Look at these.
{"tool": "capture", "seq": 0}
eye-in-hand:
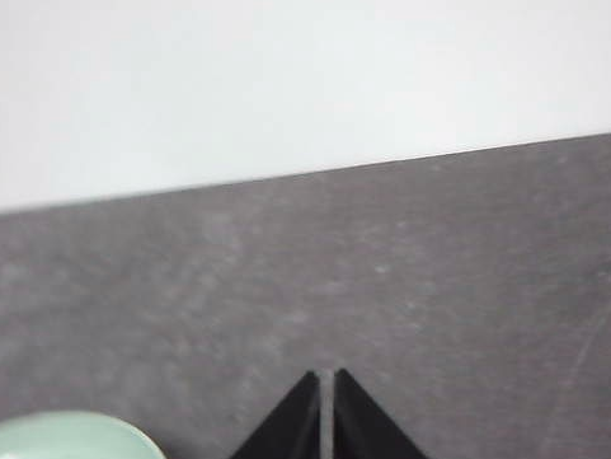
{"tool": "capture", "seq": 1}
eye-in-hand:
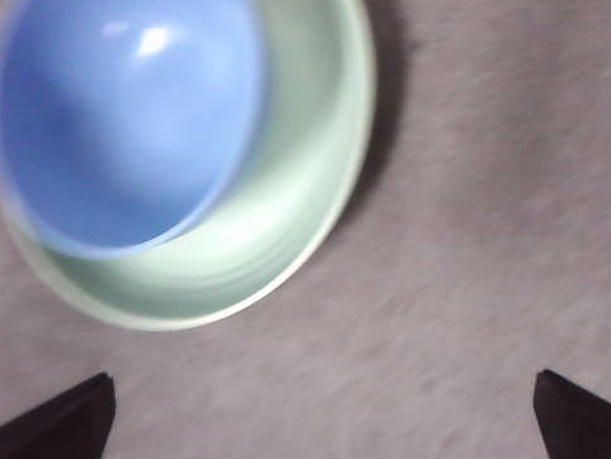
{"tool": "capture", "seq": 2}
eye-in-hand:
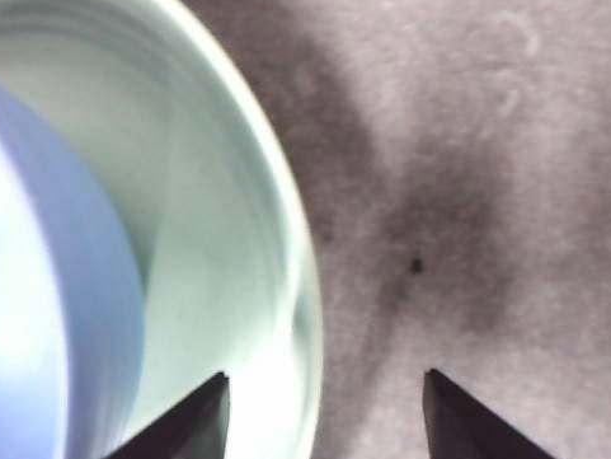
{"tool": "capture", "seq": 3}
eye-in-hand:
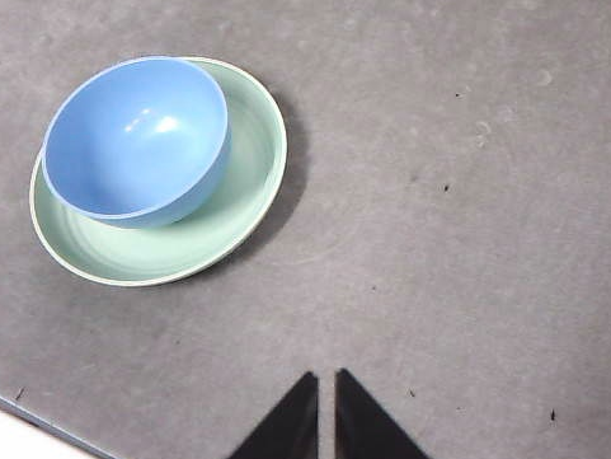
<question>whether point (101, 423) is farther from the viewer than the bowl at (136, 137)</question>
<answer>no</answer>
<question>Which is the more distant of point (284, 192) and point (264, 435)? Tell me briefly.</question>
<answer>That would be point (284, 192).</answer>
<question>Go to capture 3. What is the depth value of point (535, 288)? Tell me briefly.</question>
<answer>14.4 inches from the camera.</answer>
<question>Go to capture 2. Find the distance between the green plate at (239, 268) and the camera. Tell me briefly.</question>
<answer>The depth is 6.1 inches.</answer>
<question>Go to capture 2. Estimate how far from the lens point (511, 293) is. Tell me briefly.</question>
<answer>Around 5.3 inches.</answer>
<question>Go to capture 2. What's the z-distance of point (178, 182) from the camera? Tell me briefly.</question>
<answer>6.3 inches or so.</answer>
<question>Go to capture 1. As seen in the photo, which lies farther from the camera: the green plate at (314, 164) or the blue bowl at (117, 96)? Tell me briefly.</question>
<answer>The blue bowl.</answer>
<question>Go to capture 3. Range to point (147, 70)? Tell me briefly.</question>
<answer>That's 17.1 inches.</answer>
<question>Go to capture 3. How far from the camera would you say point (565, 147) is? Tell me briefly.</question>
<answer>It's about 16.0 inches away.</answer>
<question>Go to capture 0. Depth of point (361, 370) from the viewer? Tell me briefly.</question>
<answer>14.4 inches, roughly.</answer>
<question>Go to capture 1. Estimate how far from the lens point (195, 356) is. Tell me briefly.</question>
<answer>11.5 inches.</answer>
